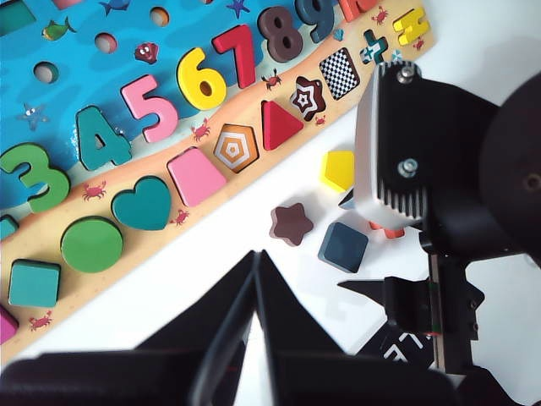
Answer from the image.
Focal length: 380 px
[INFO] sensor-to-surface at (133, 226) distance: 207 mm.
[INFO] distance from the surface at (12, 245) to the cube at (342, 246): 190 mm.
[INFO] the cube at (342, 246) distance from viewpoint: 264 mm.
[INFO] sensor-to-surface at (12, 245) distance: 185 mm.
[INFO] nearer the camera, the surface at (197, 74) or the surface at (295, 64): The surface at (197, 74).
